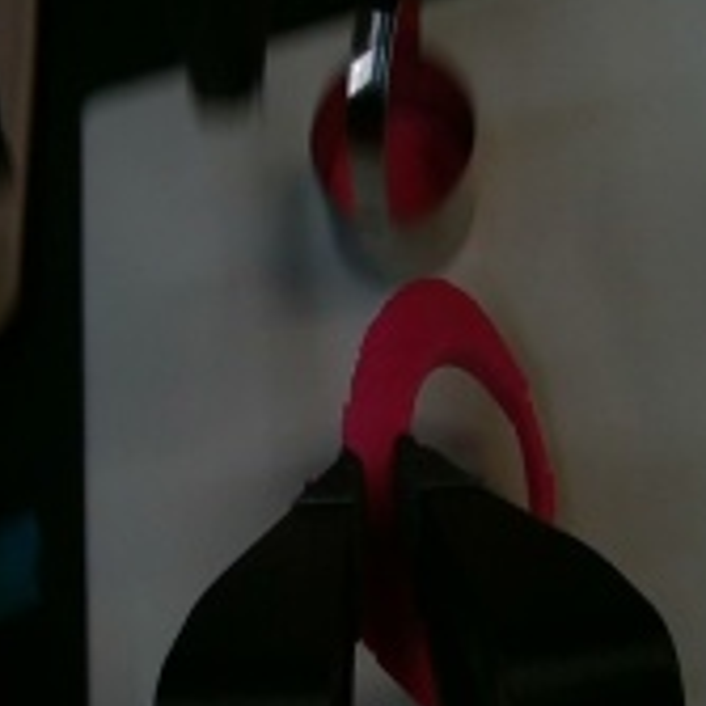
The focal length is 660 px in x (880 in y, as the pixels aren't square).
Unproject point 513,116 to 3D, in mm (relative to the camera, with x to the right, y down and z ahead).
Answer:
(62, -68, 253)

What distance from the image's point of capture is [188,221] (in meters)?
0.259

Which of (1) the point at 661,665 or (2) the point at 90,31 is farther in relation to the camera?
(2) the point at 90,31

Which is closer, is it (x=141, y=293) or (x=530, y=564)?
(x=530, y=564)

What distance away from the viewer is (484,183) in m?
0.247

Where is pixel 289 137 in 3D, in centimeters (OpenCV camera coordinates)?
(-2.5, -6.4, 26.6)

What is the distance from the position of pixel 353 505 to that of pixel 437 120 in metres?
0.148

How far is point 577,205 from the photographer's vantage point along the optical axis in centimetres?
23.9

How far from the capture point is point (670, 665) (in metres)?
0.071

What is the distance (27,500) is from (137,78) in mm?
141

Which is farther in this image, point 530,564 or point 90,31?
point 90,31

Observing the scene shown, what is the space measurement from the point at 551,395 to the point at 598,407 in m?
0.015

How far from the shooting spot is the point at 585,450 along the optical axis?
0.215 m

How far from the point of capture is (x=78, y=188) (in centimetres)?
27.4

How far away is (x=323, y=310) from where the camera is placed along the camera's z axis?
241 mm

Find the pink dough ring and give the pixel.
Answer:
(488, 399)

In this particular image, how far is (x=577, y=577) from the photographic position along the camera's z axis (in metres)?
0.083

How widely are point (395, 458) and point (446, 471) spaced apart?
16mm
